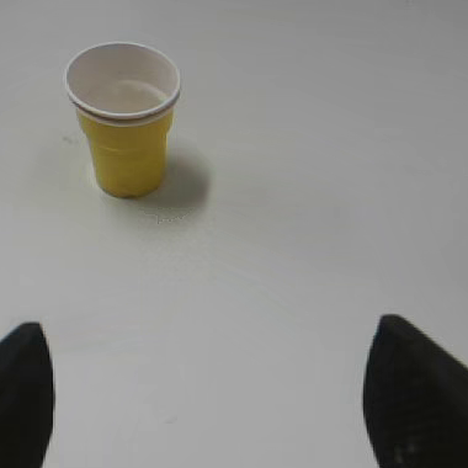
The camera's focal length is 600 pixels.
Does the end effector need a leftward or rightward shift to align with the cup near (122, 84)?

left

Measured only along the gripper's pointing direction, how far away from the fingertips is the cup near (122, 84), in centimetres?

30.7

